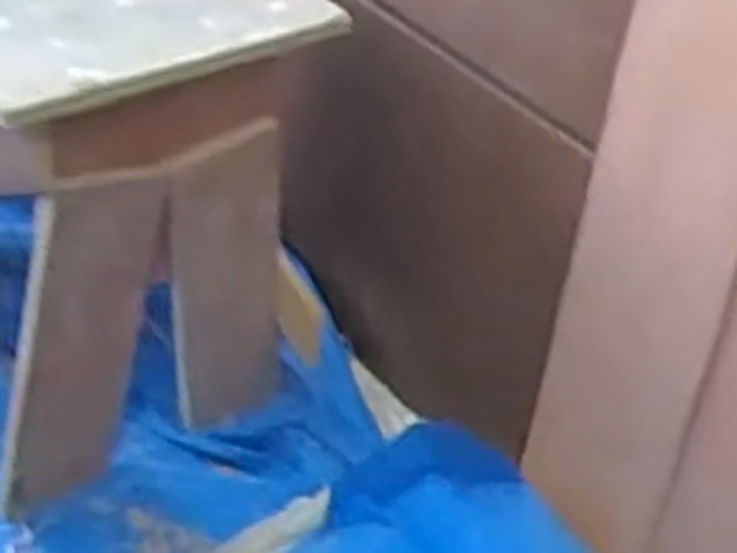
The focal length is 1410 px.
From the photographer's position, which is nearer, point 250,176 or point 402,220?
point 250,176

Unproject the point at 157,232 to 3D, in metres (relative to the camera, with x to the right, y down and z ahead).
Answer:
(-0.221, -0.046, 1.466)

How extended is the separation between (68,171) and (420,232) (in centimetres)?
50.1

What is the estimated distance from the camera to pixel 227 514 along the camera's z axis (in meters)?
1.552

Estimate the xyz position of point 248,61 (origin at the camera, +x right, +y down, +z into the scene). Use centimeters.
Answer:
(-12.0, -21.4, 139.3)

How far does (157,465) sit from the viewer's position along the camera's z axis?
5.210ft

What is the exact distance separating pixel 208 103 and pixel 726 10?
1.678 ft

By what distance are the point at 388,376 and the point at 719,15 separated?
777 mm

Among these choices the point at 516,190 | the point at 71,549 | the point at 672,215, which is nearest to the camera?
the point at 672,215

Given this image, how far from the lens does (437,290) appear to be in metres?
1.744

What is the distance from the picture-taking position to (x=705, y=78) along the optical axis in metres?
1.199

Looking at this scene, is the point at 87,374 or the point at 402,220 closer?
the point at 87,374

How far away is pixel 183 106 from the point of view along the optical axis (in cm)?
137.8

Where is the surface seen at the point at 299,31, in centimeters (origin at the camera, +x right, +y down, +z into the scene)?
(-7.0, -24.9, 141.9)

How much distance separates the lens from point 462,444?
157.0 cm

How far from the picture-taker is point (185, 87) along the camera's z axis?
53.70 inches

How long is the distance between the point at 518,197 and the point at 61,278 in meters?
0.556

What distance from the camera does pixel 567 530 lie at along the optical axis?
1518 mm

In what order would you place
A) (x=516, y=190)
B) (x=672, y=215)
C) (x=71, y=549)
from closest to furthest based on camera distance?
(x=672, y=215) → (x=71, y=549) → (x=516, y=190)

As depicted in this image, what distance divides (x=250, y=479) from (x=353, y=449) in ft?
0.394

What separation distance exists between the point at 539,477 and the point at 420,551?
0.156 m

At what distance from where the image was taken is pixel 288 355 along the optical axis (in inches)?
65.41
